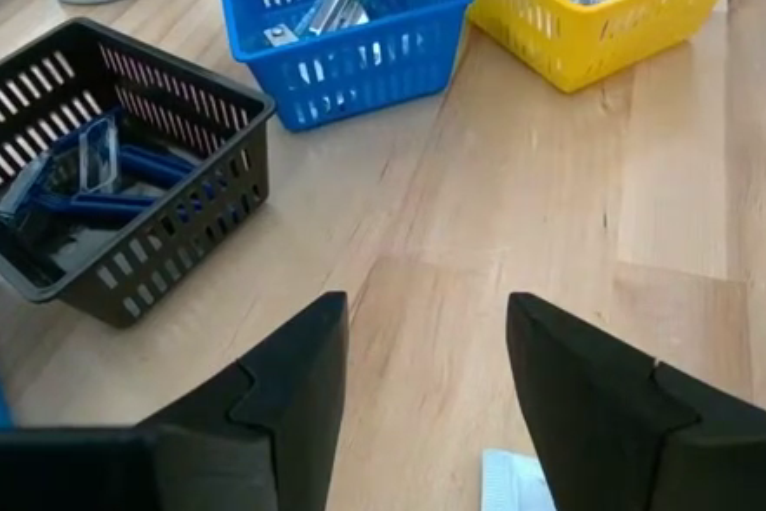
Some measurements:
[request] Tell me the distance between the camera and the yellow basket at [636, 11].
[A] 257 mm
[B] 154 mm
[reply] [A] 257 mm
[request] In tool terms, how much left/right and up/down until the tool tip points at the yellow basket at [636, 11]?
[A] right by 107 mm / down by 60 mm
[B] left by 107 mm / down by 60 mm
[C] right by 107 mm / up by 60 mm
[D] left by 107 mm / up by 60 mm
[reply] [C] right by 107 mm / up by 60 mm
